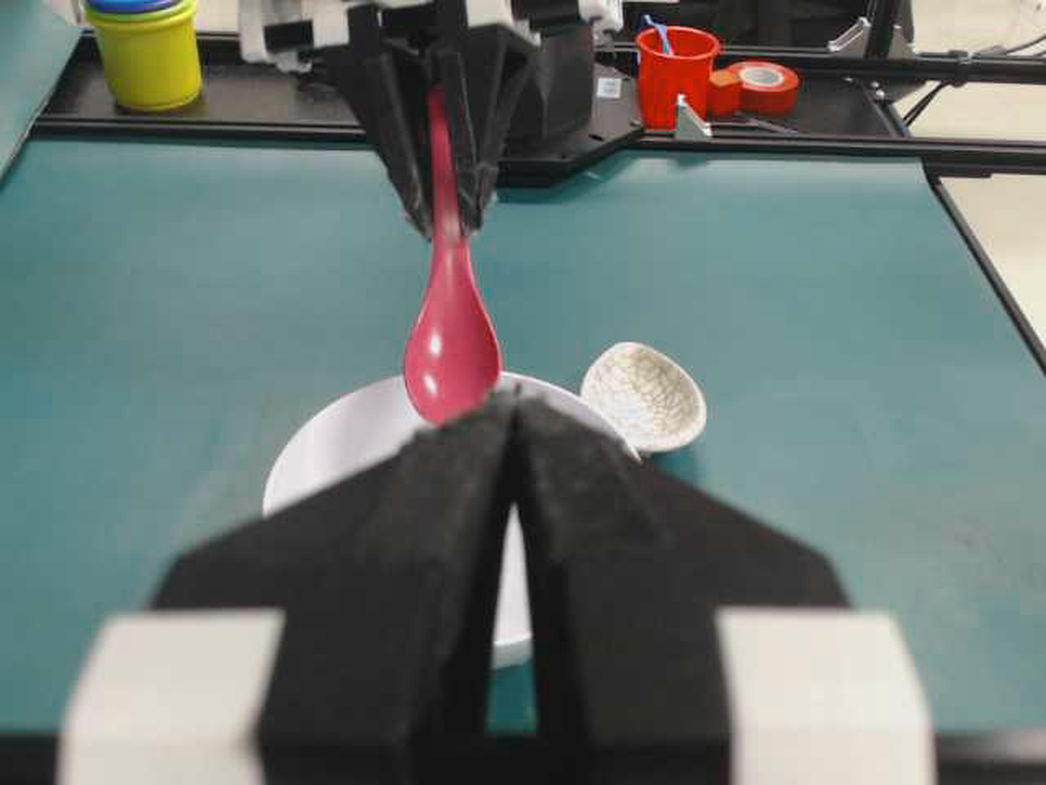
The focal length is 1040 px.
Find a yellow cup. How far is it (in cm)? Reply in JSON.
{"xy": [149, 54], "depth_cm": 76.4}
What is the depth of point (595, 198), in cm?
70.8
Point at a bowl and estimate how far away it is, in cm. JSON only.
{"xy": [335, 460], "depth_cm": 43.2}
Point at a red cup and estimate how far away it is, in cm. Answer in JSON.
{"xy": [679, 74], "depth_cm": 77.3}
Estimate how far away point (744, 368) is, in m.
0.57
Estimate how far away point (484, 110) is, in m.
0.32
